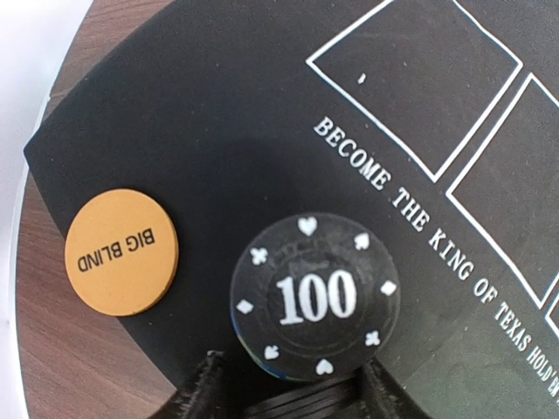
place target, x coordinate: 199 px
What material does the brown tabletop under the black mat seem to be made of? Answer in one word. Wood
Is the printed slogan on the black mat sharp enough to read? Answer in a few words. Yes, clearly readable
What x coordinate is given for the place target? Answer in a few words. 199 px
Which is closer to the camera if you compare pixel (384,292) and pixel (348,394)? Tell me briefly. Should be pixel (384,292).
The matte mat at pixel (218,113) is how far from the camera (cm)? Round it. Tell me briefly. Somewhere near 11 cm.
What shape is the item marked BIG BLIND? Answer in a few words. A round, flat disc
